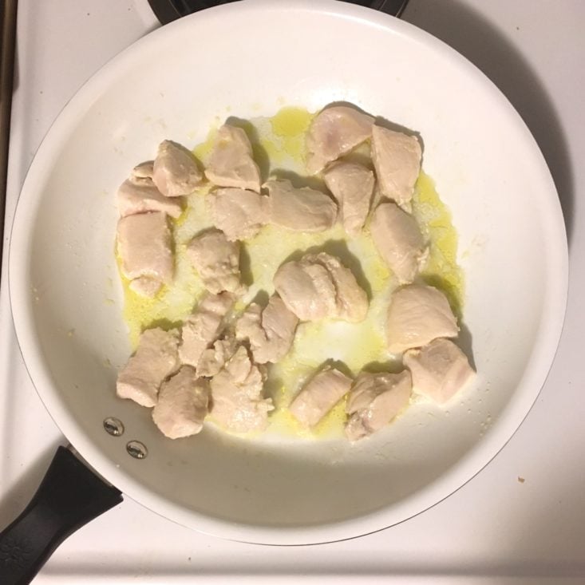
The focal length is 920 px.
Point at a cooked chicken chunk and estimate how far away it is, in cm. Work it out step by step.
Pixel: (321, 289)
Edge pixels: (276, 273), (367, 306)
Span in the image = sqrt((367 - 276)^2 + (306 - 273)^2) = 97 px
Real span ≈ 5.0 cm
Depth = focal length * real span / span in the image = 920 * 5.0 / 97 = 47.4 cm
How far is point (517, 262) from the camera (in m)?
0.46
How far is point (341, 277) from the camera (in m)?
0.48
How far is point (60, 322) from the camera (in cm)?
45.8
